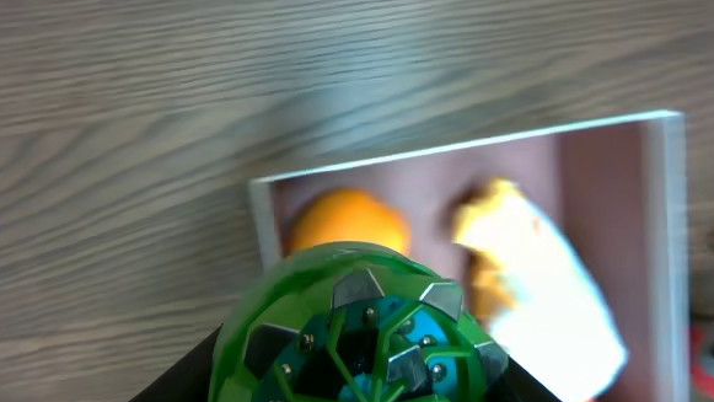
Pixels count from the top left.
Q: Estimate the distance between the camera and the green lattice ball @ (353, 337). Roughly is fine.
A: Depth: 67 mm.
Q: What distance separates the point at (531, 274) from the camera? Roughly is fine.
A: That's 228 mm.
